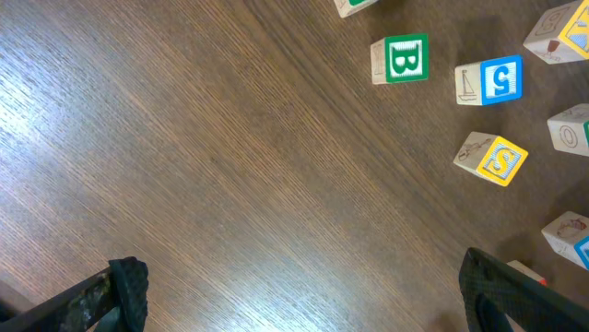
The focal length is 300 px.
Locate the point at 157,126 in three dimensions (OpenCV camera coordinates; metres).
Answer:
(-0.107, -0.030, 0.232)

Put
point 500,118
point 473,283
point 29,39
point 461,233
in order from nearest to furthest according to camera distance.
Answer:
1. point 473,283
2. point 29,39
3. point 500,118
4. point 461,233

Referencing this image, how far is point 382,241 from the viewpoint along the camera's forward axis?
26.6 centimetres

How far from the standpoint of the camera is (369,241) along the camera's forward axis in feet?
0.869

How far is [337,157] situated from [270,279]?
125mm

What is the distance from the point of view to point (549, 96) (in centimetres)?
24.5

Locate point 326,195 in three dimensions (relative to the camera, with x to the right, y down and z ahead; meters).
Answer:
(0.027, 0.025, 0.253)

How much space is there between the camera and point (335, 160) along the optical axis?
0.247 metres

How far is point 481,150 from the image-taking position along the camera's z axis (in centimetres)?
22.7

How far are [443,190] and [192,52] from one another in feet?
0.767

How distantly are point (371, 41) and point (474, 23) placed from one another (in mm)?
82

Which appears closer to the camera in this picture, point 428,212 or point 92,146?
point 92,146

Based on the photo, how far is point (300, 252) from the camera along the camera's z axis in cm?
26.4

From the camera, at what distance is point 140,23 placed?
0.215 metres

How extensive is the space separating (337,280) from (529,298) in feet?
0.729

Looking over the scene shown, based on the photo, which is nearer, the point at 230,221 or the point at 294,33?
the point at 294,33

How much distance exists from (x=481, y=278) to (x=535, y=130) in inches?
9.33

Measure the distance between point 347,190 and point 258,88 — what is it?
4.36 inches

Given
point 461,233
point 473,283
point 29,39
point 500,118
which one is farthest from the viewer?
point 461,233

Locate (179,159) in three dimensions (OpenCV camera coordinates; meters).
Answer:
(-0.092, -0.005, 0.239)

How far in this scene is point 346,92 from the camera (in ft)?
0.771

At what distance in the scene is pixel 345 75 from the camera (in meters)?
0.232

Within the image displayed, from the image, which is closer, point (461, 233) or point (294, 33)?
point (294, 33)
